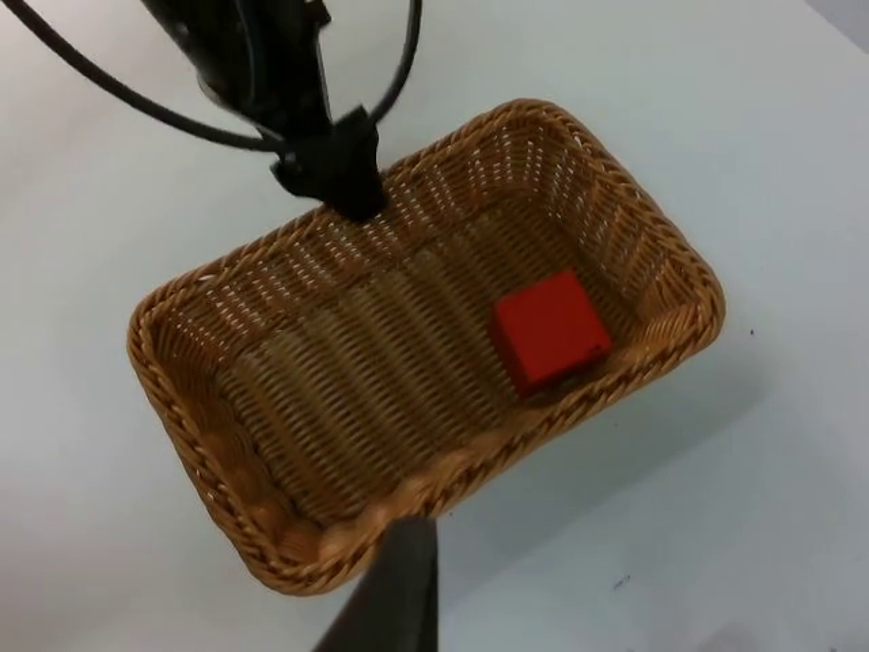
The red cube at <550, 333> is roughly 5.8 cm across.
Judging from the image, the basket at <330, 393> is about 29.4 cm long.
